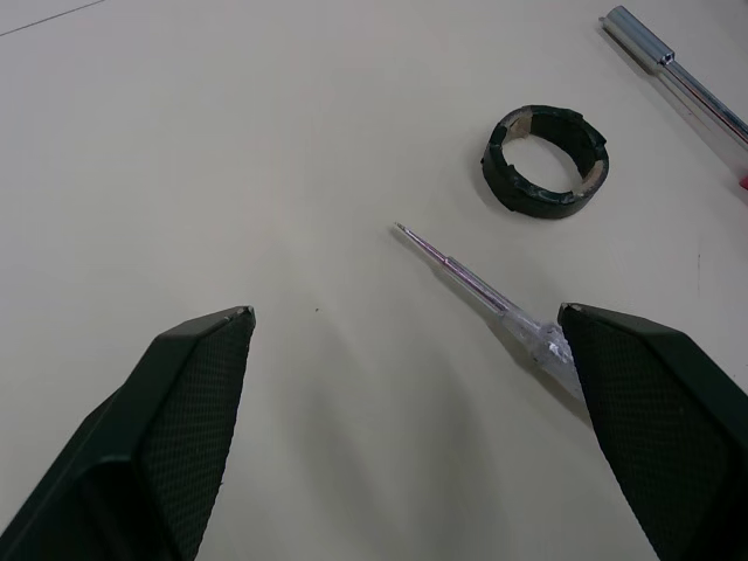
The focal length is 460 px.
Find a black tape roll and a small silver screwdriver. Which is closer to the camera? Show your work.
Black tape roll: at (562, 127), depth ≈ 16.7 cm
Small silver screwdriver: at (544, 339), depth ≈ 13.4 cm
Depths: 13.4 < 16.7
Closer to the camera: small silver screwdriver
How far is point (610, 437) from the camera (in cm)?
8.1
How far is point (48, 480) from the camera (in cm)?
5.7
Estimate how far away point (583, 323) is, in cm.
9.2
